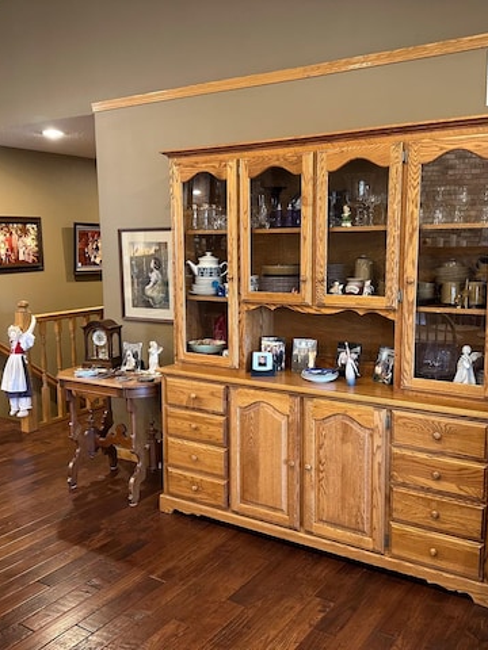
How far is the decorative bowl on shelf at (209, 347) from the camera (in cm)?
339.3
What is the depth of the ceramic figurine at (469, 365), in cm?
263.3
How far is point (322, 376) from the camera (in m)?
3.01
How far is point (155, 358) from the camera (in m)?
3.89
